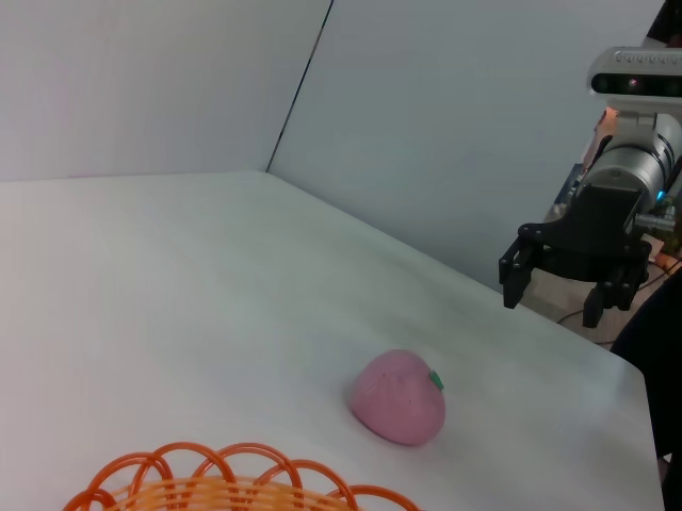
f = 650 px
proximity winner point (309, 326) vs point (518, 492): point (518, 492)
depth at point (158, 101): 0.66 meters
point (569, 392) camera depth: 0.63 meters
deeper of point (342, 257) and point (76, 199): point (342, 257)
point (309, 326) ↔ point (134, 375) distance: 0.18 meters
point (134, 375) range from camera: 0.38 meters
point (76, 199) / point (518, 492) distance: 0.43 meters
